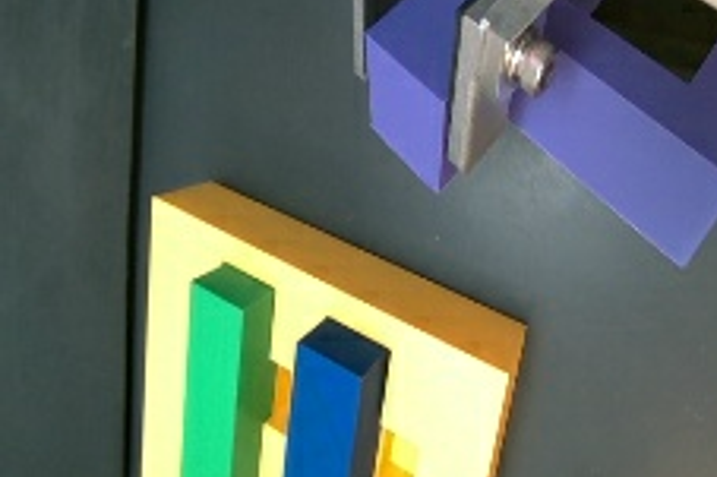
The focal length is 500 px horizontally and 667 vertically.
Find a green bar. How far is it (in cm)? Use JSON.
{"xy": [228, 380], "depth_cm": 26.6}
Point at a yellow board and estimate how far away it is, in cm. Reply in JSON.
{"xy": [453, 358], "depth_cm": 24.0}
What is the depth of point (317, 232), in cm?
32.0
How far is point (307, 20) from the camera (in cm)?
31.0
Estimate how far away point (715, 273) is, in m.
0.237
